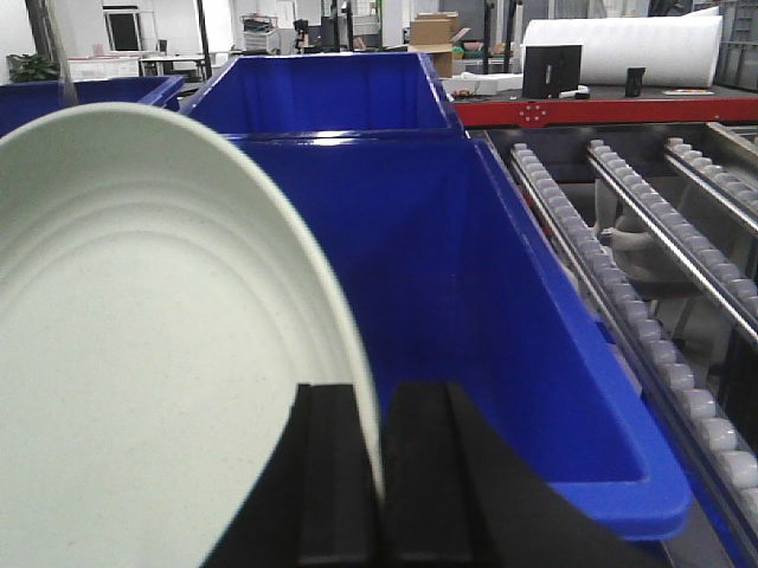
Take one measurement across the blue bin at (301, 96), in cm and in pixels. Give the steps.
Physical span ~ 34.8 cm
Endpoints: (191, 97), (445, 95)
Span in pixels = sqrt((445 - 191)**2 + (97 - 95)**2) = 254 px
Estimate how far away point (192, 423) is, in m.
0.167
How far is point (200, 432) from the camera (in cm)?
16.6
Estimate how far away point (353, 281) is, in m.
0.697
